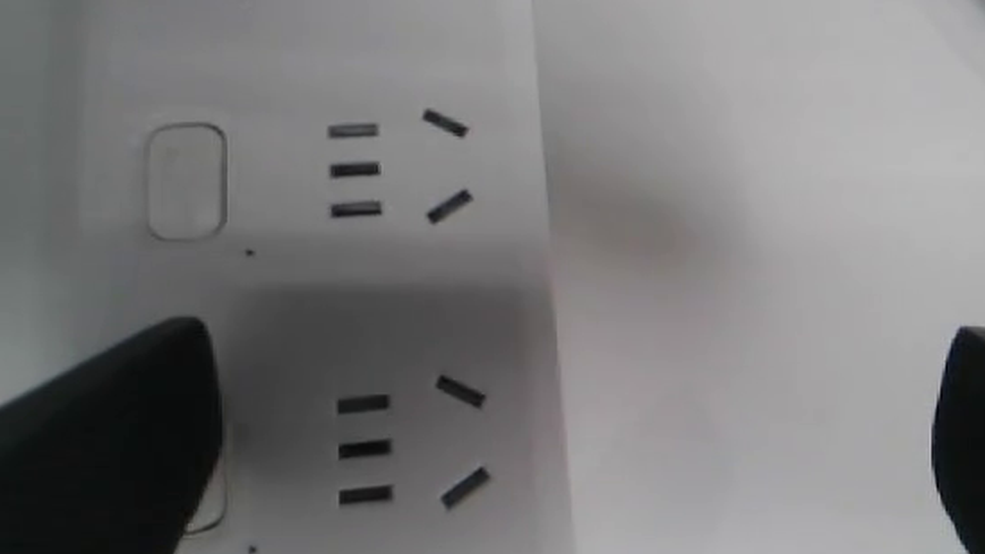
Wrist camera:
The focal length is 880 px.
Question: Along the direction of approach, how far does the power strip @ column 389, row 312 lie ahead of the tips? Report lengths in centimeters.
Answer: 2.2 centimetres.

Question: sideways and vertical correction to aim the gripper at the power strip @ column 389, row 312? Report lengths in centimeters.
Answer: 2.9 centimetres to the left / 0.7 centimetres up.

